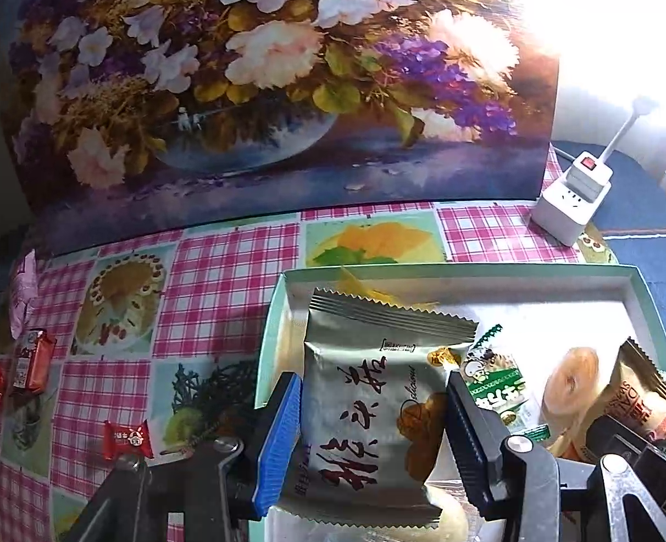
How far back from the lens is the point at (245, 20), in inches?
Approx. 8.0in.
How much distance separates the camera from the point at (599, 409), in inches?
Approx. 4.5in.
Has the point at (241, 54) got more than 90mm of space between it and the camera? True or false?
True.
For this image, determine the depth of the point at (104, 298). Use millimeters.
Approx. 284mm.
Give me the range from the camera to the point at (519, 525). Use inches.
Approx. 1.7in.
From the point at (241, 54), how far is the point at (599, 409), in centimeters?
Approx. 32.9cm.
